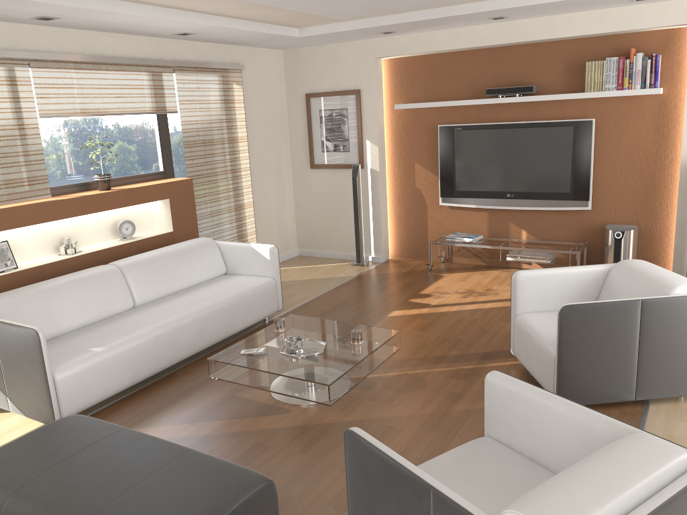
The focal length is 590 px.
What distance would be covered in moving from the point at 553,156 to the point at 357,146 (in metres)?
2.17

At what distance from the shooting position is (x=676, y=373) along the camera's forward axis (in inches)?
132

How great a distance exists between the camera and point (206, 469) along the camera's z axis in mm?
2443

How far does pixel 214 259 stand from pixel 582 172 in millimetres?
3642

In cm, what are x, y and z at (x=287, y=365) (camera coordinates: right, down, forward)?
(-33, 64, 354)

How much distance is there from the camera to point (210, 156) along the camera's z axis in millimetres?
6157

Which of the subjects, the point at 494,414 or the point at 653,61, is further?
the point at 653,61

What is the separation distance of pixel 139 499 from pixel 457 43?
5.23 meters

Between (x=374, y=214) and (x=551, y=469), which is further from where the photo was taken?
(x=374, y=214)

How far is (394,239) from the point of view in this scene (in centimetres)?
719

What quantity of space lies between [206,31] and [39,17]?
1.46 metres

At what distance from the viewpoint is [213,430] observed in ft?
11.3

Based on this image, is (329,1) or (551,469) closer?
(551,469)

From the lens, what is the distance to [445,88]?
6.44 metres

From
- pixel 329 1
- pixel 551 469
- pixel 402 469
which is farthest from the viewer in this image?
pixel 329 1

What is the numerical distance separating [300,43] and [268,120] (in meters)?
0.94

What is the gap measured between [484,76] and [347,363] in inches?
156

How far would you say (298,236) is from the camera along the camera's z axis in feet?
24.9

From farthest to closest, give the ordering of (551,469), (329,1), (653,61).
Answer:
(653,61) → (329,1) → (551,469)

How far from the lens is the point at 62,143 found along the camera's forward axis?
5.02 metres

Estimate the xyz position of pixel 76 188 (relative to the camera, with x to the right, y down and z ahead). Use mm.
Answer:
(-2296, -592, 5123)

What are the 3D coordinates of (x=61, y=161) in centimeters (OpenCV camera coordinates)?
(-238, -81, 502)

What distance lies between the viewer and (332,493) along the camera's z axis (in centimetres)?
280
